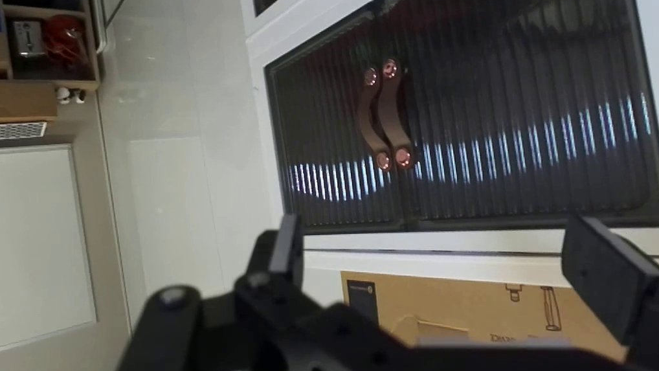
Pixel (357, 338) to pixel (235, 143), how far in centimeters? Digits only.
125
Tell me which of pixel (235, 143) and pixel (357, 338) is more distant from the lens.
pixel (235, 143)
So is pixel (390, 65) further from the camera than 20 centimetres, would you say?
Yes.
